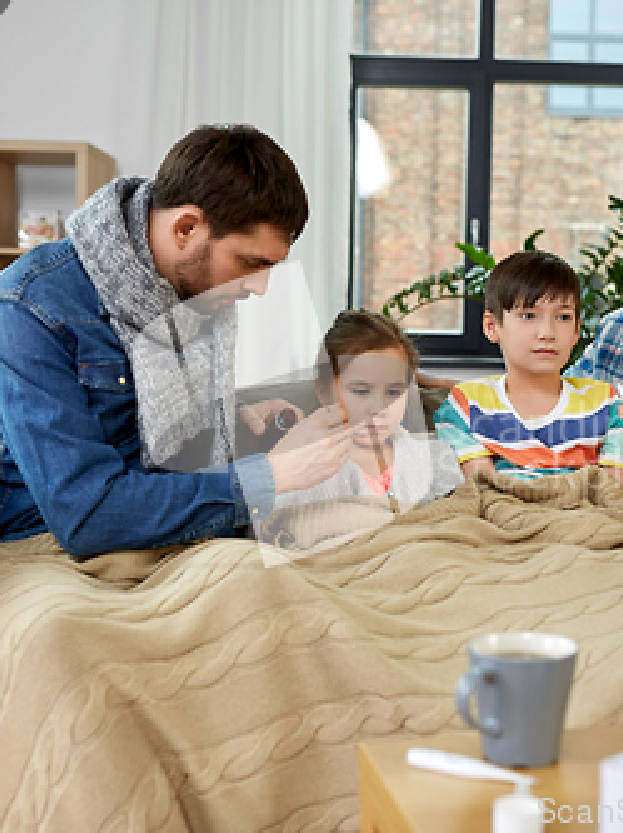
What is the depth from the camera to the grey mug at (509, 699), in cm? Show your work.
Edges: (516, 631), (516, 767)
Physical size across the line of sight ≈ 10.1 cm
Apparent size = 767 - 631 = 136 px
Focal length ≈ 990 px
Depth = focal length * physical size / apparent size = 990 * 10.1 / 136 = 73.5 cm
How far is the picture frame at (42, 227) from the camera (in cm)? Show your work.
Edges: (17, 229), (63, 229)
Physical size across the line of sight ≈ 16.1 cm
Apparent size = 63 - 17 = 46 px
Depth = focal length * physical size / apparent size = 990 * 16.1 / 46 = 346.5 cm
